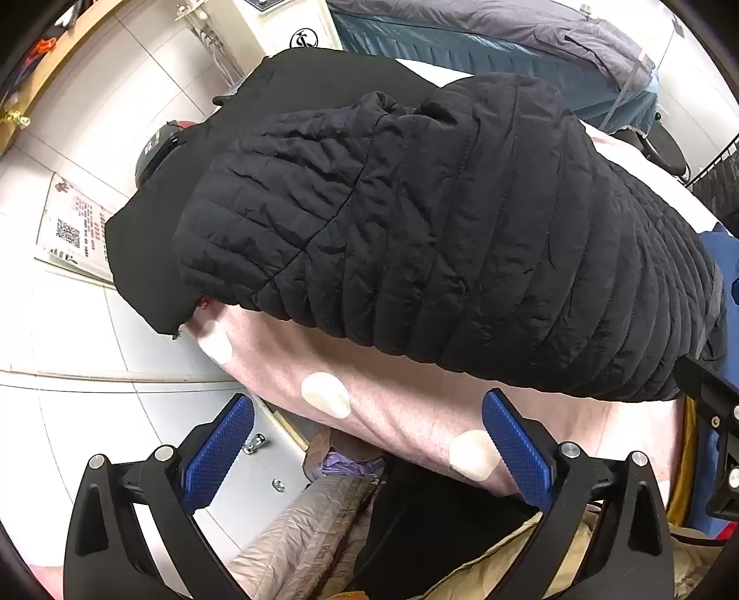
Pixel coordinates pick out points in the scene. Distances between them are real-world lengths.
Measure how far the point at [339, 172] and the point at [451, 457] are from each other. 13.0 in
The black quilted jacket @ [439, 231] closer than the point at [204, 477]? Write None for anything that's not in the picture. no
